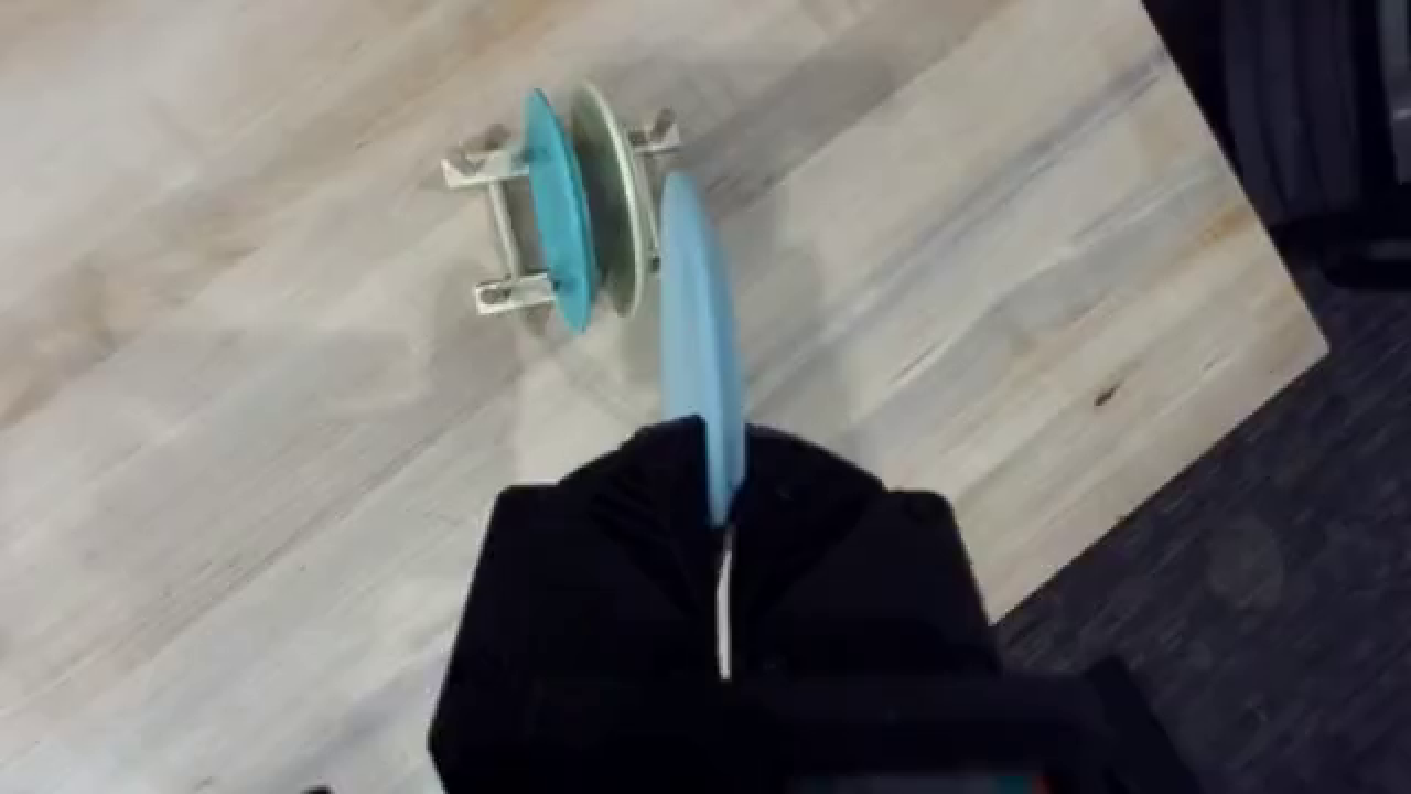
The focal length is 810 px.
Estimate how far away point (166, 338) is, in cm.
42.1
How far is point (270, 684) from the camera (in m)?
0.452
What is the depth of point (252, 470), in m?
0.437
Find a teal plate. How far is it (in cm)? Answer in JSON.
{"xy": [552, 162], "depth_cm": 35.4}
